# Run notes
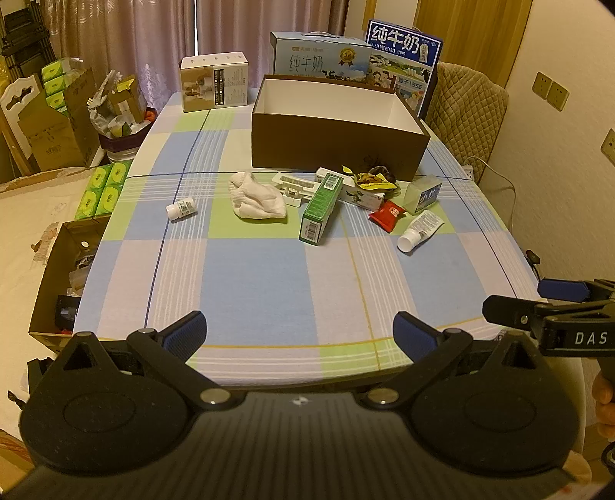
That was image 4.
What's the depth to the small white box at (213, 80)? About 63.9 centimeters
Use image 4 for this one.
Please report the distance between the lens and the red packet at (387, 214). About 47.8 centimeters
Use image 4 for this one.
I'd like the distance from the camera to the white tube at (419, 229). About 46.0 centimeters
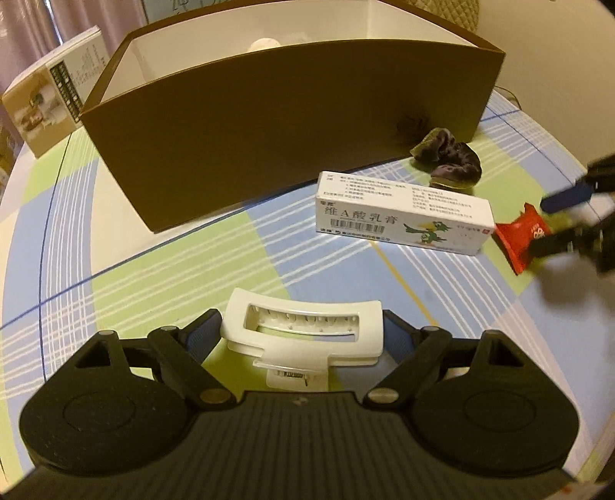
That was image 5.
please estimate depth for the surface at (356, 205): About 17.9 centimeters
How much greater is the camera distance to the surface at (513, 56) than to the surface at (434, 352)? About 48.8 centimeters
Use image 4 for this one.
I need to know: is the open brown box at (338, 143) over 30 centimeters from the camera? Yes
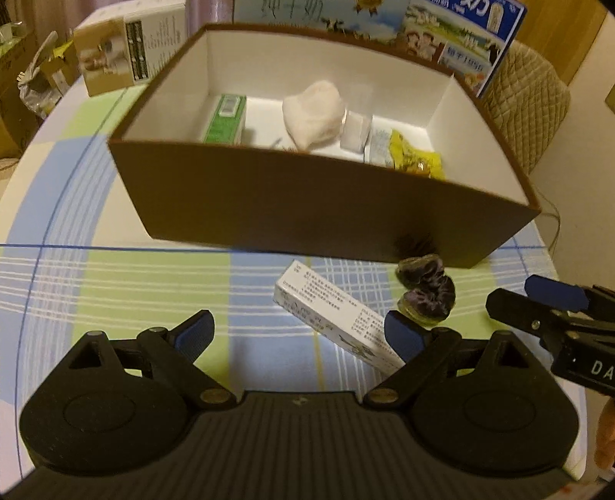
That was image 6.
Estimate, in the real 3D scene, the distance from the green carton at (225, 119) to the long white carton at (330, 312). About 20.2 centimeters
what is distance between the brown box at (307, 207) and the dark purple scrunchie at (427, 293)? About 13.4 centimeters
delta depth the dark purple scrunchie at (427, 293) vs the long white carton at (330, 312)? About 3.8 centimeters
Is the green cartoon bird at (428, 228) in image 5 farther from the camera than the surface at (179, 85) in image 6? No
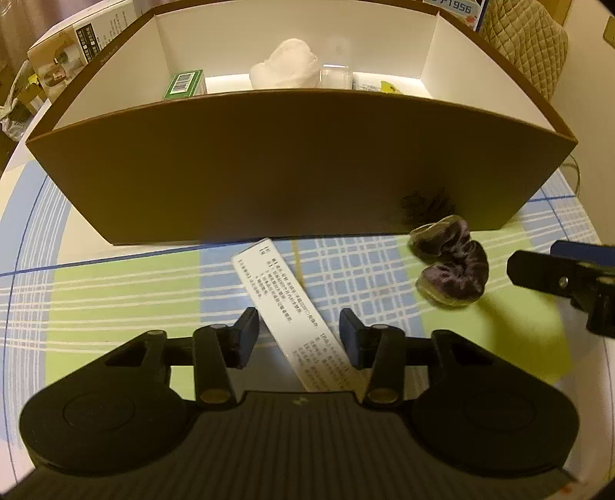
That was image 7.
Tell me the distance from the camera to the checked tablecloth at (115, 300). About 18.0 centimeters
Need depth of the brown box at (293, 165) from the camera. About 14.0 centimeters
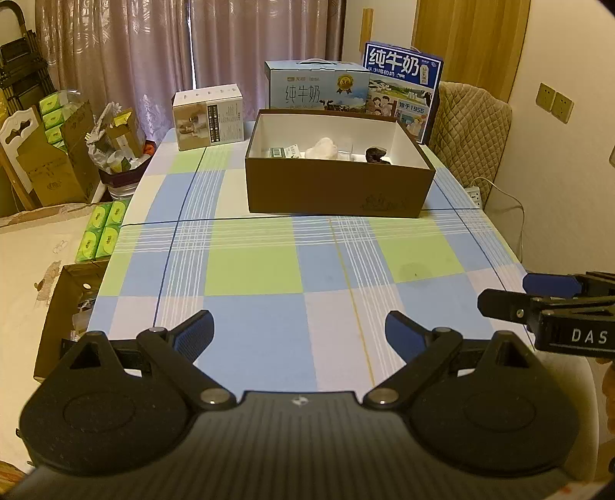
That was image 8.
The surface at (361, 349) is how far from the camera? About 36.0 centimeters
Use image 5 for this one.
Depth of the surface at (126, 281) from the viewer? About 19.3 centimeters
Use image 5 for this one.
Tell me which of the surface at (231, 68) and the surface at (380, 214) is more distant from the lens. The surface at (380, 214)
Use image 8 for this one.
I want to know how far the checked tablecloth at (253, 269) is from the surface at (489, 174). About 108.9 centimeters
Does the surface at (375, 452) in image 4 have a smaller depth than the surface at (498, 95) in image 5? Yes
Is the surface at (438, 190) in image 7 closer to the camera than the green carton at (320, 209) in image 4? Yes
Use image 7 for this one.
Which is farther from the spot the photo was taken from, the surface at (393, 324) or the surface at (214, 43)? The surface at (214, 43)
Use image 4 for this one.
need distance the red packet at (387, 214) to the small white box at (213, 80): About 55.5 centimeters
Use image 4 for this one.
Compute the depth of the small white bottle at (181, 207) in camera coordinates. About 43.0 centimeters
